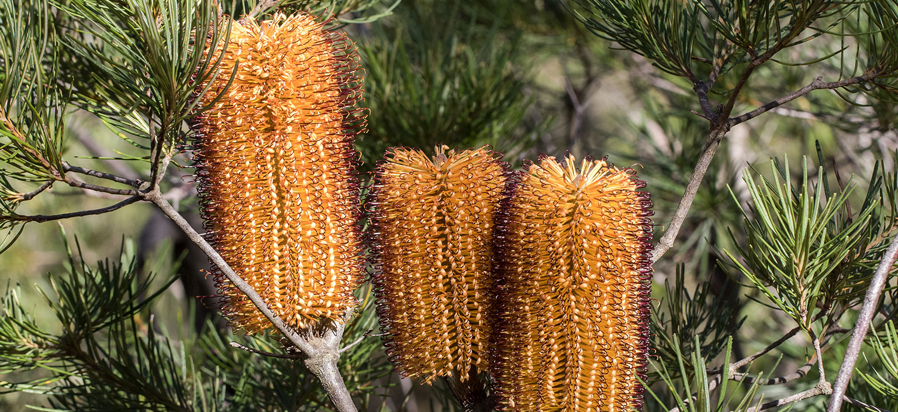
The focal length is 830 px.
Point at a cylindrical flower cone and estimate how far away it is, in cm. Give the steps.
Position in the image: (283, 170)
Endpoints: (280, 16), (288, 324)
Apparent span = √((288 − 280)² + (324 − 16)²) = 308 px
Physical span ≈ 15.5 cm
Distance from the camera = focal length × physical span / apparent span = 830 × 15.5 / 308 = 41.8 cm
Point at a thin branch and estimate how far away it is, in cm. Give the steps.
Position in the image: (800, 93)
Endpoints: (728, 120), (876, 72)
Apparent span = √((876 − 728)² + (120 − 72)²) = 156 px
Physical span ≈ 8.2 cm
Distance from the camera = focal length × physical span / apparent span = 830 × 8.2 / 156 = 43.6 cm
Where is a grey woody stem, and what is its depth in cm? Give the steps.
Position in the image: (688, 194)
Endpoints: (653, 262), (720, 129)
Apparent span = √((720 − 653)² + (262 − 129)²) = 149 px
Physical span ≈ 8.3 cm
Distance from the camera = focal length × physical span / apparent span = 830 × 8.3 / 149 = 46.2 cm
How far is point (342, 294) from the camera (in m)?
0.440
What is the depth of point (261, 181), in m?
0.415
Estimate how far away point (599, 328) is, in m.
0.407
